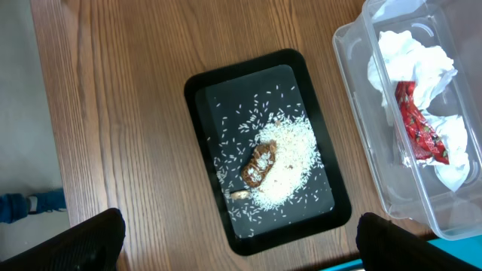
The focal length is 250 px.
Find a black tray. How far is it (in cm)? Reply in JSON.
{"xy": [224, 87], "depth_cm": 39.6}
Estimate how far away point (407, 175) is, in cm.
37.8
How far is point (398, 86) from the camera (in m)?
0.38
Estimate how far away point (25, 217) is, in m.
1.11
